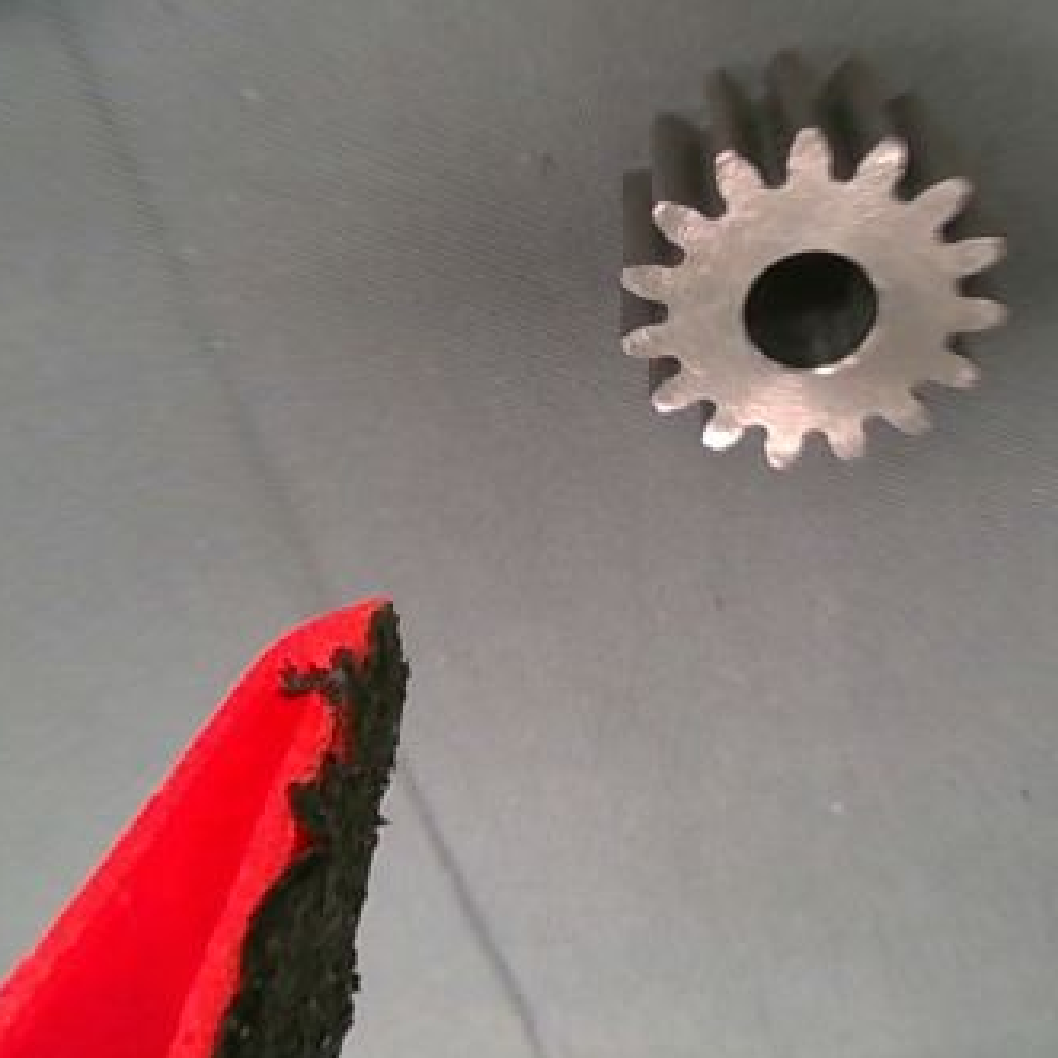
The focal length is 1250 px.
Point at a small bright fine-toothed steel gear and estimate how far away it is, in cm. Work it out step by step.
Position in the image: (810, 298)
Opposite edges: (679, 120), (913, 432)
Span in pixels = √((913 − 679)² + (432 − 120)²) = 390 px
Real span ≈ 4.8 cm
Depth = focal length × real span ÷ span in pixels = 1250 × 4.8 ÷ 390 = 15.4 cm
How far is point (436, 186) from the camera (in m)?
0.160
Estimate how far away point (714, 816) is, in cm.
23.0
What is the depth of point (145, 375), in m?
0.175
